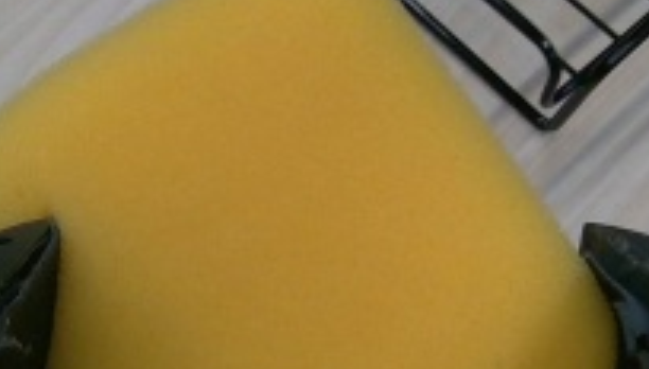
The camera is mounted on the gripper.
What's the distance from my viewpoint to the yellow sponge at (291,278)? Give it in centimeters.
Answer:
~9.6 centimeters
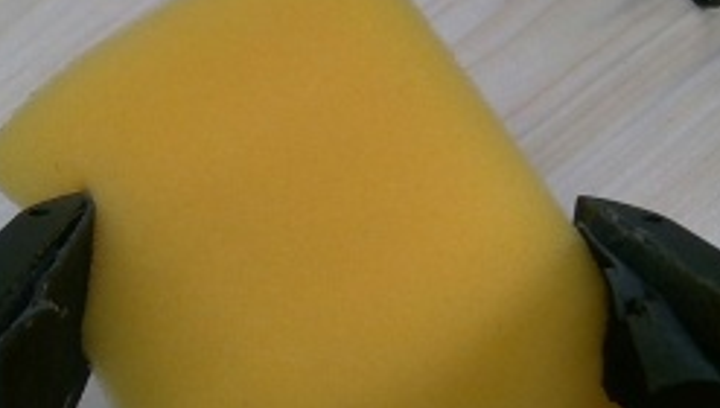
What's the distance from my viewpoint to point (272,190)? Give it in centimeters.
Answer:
~9.9 centimeters
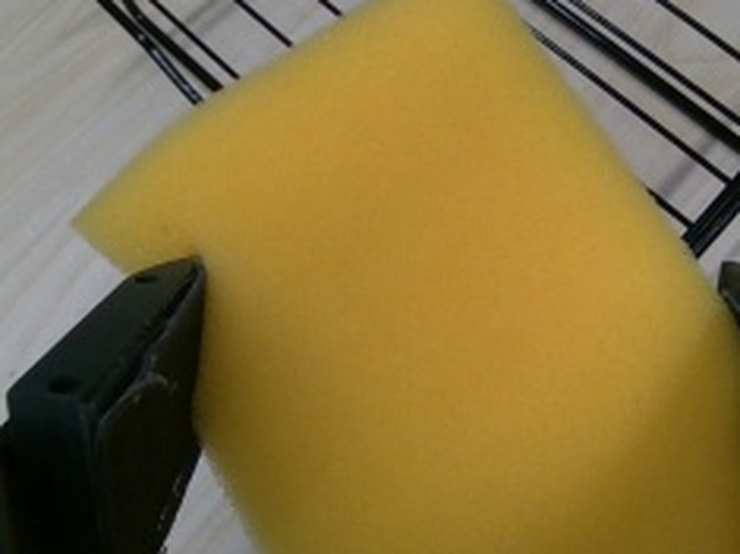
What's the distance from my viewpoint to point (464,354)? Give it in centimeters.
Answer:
~9.4 centimeters
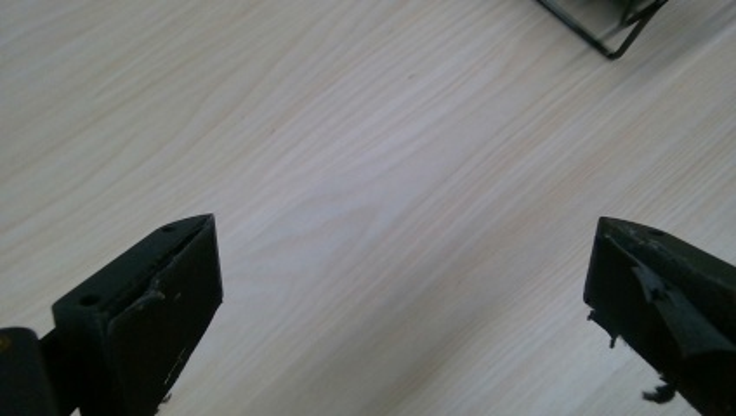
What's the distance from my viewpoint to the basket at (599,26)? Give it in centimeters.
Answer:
~23.3 centimeters
